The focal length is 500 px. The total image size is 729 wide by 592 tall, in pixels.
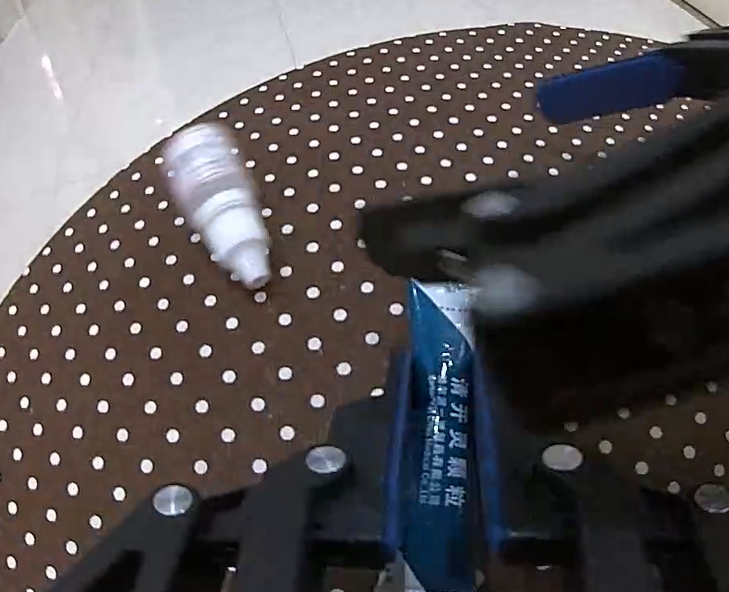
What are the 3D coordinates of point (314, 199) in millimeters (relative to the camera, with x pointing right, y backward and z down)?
(-20, -189, -37)

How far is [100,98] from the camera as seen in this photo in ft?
4.960

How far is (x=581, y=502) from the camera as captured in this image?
66mm

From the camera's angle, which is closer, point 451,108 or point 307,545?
point 307,545

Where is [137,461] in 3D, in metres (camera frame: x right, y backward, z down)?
(-0.074, -0.142, 0.054)

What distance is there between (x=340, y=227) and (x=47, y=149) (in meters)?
1.654

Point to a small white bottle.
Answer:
(220, 200)

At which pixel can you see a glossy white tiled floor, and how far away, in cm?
(272, 6), 180.5 cm

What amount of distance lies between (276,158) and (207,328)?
79 mm

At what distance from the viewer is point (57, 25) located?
198.9cm

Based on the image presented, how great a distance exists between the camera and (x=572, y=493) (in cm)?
6.9

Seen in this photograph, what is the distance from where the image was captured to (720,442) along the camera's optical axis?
12.9cm

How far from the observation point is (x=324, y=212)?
185mm

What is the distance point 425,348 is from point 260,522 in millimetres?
62

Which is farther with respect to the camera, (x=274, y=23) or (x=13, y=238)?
(x=274, y=23)

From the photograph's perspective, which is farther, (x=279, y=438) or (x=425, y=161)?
(x=425, y=161)

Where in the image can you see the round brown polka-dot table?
(127, 346)

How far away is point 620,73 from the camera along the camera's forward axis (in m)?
0.126

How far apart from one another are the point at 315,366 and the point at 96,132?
160.3 cm

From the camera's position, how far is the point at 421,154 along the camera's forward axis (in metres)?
0.197
